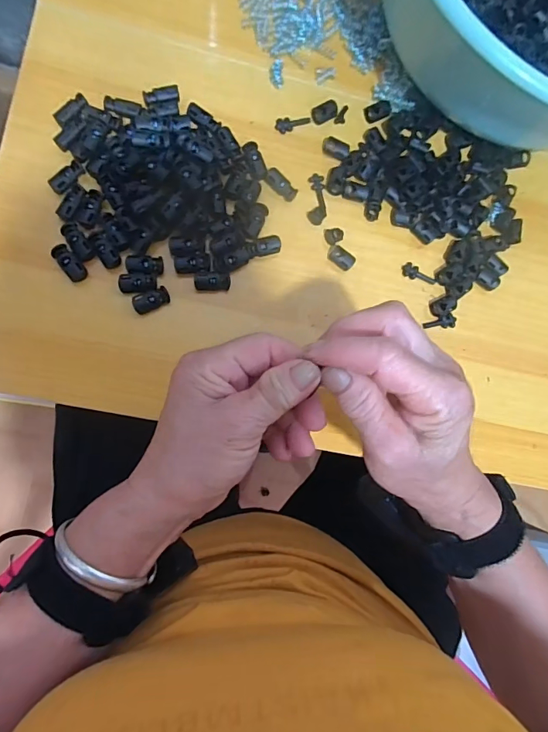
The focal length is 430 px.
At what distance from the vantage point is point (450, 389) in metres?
0.214

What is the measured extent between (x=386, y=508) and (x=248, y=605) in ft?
0.378

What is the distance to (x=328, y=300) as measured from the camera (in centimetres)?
35.6

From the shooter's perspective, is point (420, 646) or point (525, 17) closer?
point (420, 646)

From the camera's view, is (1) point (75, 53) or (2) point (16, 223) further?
(1) point (75, 53)

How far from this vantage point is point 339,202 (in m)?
0.367

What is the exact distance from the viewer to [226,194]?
346 millimetres

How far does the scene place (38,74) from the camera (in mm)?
339

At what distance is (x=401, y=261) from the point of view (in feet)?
1.231

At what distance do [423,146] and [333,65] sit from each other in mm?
101

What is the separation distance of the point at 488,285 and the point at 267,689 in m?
0.345

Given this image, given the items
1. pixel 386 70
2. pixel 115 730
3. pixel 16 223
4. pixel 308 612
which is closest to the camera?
pixel 115 730

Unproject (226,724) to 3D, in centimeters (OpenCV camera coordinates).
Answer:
(-1.8, 13.7, 15.7)

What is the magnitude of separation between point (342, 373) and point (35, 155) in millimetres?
279

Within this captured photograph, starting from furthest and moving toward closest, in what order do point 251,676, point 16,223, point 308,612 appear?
point 16,223, point 308,612, point 251,676

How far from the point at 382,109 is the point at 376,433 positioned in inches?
11.74

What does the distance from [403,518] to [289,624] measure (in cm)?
10.8

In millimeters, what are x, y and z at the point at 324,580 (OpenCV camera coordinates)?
(37, 158, 311)

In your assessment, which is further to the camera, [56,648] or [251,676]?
[56,648]

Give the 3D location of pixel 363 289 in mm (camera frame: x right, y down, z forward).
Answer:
(74, -62, 364)

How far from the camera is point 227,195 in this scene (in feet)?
1.136

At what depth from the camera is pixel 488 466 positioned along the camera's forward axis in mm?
373

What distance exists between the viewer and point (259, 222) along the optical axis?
347 mm
